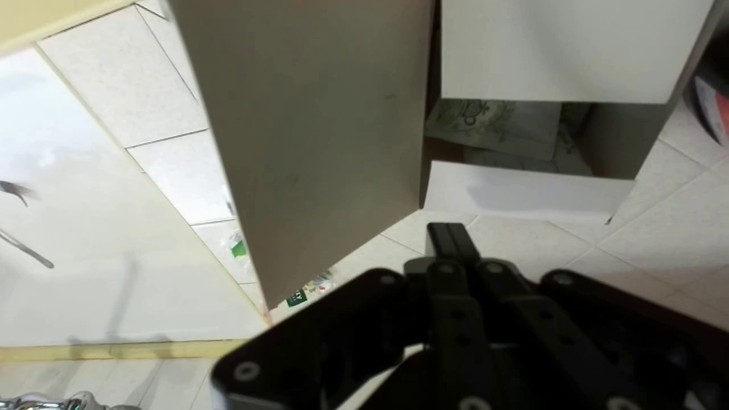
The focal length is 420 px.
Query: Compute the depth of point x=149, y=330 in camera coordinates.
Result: From the lens, point x=149, y=330 is about 73.8 centimeters away.
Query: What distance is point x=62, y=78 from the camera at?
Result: The camera is separated from point x=62, y=78 by 36.4 centimeters.
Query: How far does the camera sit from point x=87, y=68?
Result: Point x=87, y=68 appears at a camera distance of 35.1 centimeters.
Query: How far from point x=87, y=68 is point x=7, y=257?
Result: The actual distance between point x=7, y=257 and point x=87, y=68 is close to 84.6 centimeters.
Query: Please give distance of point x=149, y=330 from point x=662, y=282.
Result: In the real scene, point x=149, y=330 and point x=662, y=282 are separated by 76.4 centimeters, point to point.
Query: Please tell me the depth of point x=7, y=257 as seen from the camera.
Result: Along the camera's viewing axis, point x=7, y=257 is 93.4 centimeters out.
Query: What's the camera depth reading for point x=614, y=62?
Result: In this image, the depth of point x=614, y=62 is roughly 14.3 centimeters.
